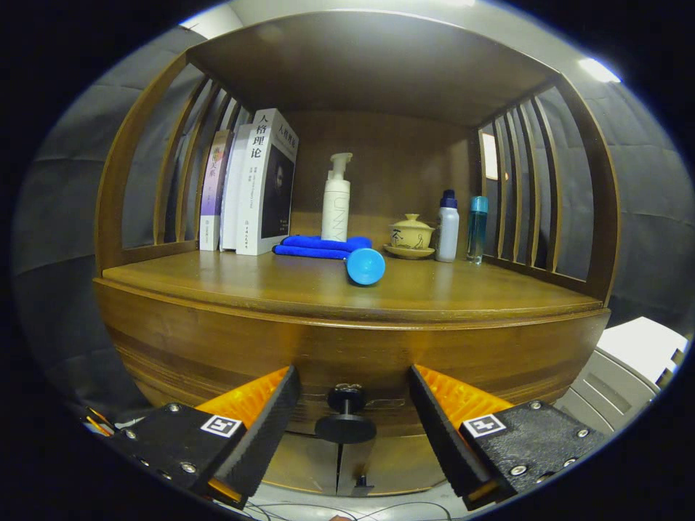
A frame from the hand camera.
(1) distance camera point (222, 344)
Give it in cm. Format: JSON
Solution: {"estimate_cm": 13.8}
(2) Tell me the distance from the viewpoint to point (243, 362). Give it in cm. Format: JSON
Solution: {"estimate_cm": 13.9}
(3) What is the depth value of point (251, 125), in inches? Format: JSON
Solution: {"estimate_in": 11.9}
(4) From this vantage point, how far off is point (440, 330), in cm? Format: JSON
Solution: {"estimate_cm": 13.2}
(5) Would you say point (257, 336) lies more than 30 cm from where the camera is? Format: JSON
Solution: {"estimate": false}
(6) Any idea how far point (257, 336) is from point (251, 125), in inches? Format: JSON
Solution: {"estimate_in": 14.2}
